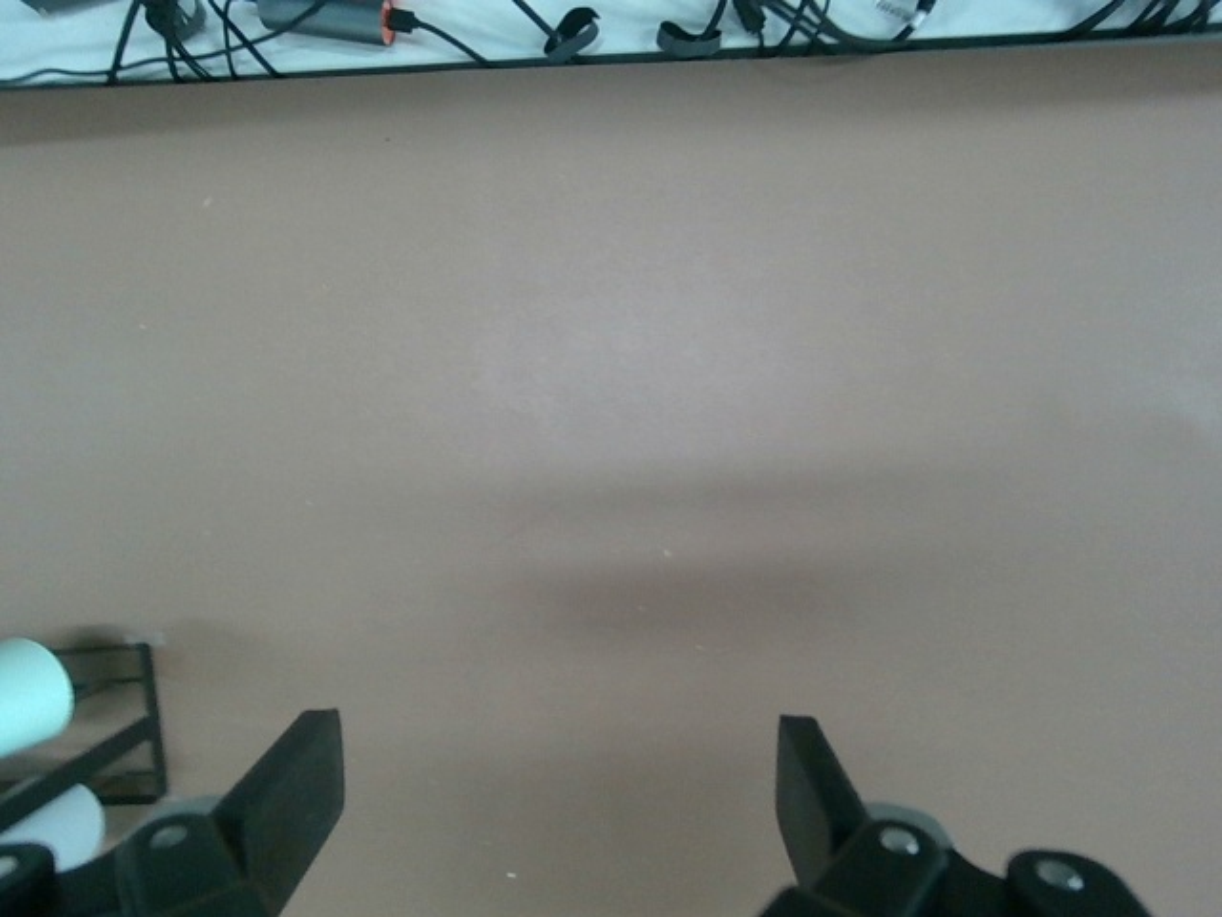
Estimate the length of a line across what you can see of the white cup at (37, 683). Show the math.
Real span ~ 6.6 cm
Edges: (37, 644), (37, 744)
Apparent span = 744 - 644 = 100 px
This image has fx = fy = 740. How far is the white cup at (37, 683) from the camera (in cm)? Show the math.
Depth = focal length * real span / apparent span = 740 * 6.6 / 100 = 48.8 cm
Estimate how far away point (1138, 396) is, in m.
0.559
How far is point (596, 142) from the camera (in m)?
0.557
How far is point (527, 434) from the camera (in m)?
0.576
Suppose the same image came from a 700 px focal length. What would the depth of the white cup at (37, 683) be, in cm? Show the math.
Depth = focal length * real span / apparent span = 700 * 6.6 / 100 = 46.2 cm
